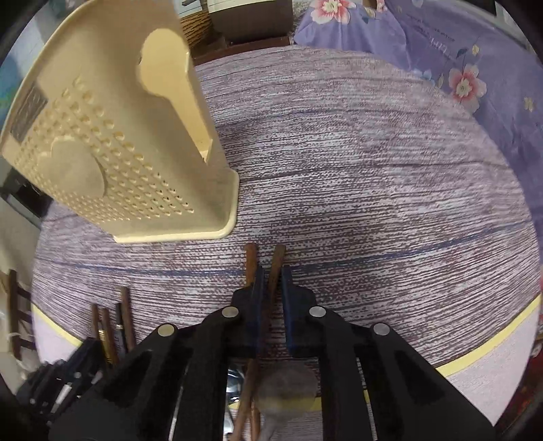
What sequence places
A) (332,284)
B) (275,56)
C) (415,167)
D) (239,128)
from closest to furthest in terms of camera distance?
(332,284)
(415,167)
(239,128)
(275,56)

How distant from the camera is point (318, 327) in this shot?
7.3cm

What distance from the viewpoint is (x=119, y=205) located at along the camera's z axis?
0.110 meters

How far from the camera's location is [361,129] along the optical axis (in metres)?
0.176

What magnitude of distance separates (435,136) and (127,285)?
0.330m

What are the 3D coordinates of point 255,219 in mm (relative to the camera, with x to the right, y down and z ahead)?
(-12, 1, 148)

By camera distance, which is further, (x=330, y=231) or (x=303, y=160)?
(x=303, y=160)

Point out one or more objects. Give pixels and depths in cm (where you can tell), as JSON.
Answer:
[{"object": "brown chopstick", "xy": [277, 261], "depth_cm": 12.6}, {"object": "floral purple fabric", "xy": [441, 51]}]

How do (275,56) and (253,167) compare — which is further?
(275,56)

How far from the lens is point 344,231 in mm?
133

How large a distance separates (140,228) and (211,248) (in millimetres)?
61

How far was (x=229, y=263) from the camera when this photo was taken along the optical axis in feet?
0.447

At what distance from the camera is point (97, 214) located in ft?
0.389

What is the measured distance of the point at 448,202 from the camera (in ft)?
0.413

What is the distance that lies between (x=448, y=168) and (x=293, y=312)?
189 millimetres

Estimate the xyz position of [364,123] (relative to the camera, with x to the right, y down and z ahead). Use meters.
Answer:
(0.093, -0.096, 0.179)

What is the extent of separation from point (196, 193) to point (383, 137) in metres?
0.171

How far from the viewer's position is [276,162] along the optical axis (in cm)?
17.0
